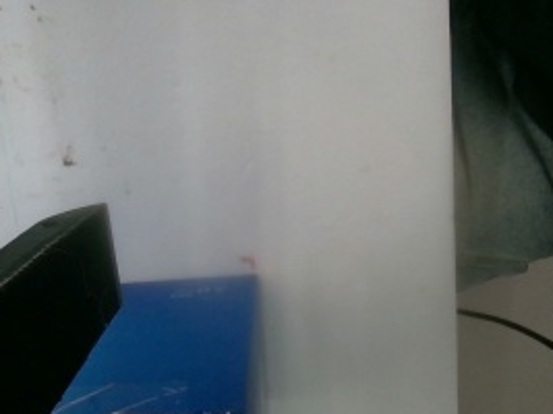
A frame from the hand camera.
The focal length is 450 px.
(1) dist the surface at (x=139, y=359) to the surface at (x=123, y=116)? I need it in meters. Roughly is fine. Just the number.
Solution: 0.16
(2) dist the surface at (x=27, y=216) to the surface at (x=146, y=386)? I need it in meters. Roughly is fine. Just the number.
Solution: 0.18
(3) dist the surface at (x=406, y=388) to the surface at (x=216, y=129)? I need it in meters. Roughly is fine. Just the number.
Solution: 0.23
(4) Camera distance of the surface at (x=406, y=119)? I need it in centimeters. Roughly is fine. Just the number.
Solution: 29
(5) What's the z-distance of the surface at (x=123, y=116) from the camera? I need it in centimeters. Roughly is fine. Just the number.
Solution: 29
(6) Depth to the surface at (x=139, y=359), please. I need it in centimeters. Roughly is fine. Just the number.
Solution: 20
